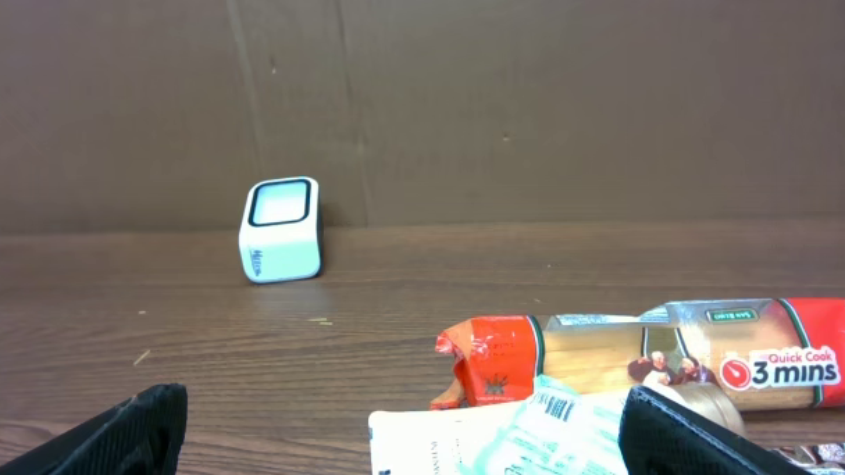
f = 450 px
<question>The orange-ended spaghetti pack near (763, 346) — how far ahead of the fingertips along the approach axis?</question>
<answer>17.4 centimeters</answer>
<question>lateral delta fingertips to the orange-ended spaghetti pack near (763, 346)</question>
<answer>24.2 centimeters right</answer>
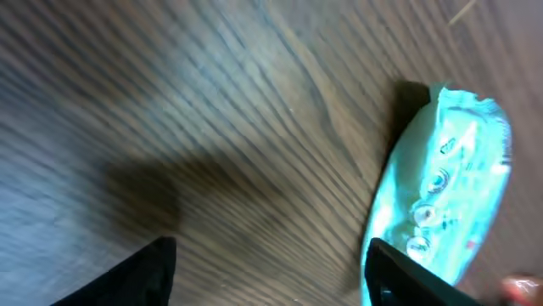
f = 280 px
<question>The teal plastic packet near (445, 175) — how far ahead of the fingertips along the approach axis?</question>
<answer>3.9 centimeters</answer>
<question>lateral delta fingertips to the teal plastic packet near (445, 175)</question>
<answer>8.1 centimeters right</answer>
